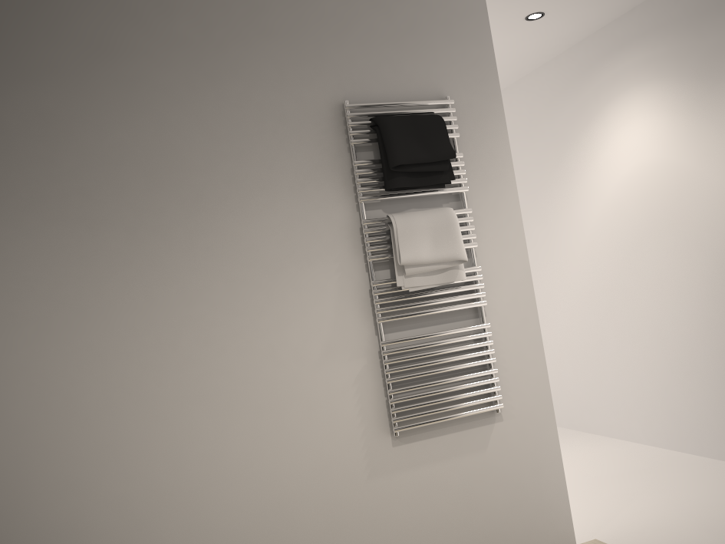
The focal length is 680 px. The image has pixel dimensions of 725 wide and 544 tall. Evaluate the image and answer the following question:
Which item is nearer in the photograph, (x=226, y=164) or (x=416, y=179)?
(x=226, y=164)

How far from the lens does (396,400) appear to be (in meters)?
2.55

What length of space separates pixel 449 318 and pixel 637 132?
6.59 ft

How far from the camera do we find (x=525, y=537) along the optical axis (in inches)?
108

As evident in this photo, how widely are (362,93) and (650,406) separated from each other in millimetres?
2723

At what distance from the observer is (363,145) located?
8.66 ft

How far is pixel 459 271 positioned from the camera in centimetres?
265

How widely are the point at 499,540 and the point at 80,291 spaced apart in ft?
5.99

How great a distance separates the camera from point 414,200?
8.85ft

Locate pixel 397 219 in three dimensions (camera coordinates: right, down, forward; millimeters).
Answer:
(131, -198, 2581)

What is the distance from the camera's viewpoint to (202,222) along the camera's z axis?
2.40 metres

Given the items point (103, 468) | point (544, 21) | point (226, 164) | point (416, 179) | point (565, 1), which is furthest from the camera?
point (544, 21)

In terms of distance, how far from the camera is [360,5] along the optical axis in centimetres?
269

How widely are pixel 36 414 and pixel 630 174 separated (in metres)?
3.37

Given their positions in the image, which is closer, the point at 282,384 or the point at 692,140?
the point at 282,384

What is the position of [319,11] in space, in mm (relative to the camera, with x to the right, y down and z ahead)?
(-167, -1017, 2625)

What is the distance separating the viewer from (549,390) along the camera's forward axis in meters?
2.84

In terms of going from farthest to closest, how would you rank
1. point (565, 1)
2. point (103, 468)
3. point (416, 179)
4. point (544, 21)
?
point (544, 21) > point (565, 1) > point (416, 179) > point (103, 468)

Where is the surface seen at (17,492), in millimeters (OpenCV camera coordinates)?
(-1081, 689, 2130)

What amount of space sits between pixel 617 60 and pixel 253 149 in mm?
2556

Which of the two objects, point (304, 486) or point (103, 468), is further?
point (304, 486)

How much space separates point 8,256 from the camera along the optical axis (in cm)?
217

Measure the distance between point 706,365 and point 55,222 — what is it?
3.29 metres
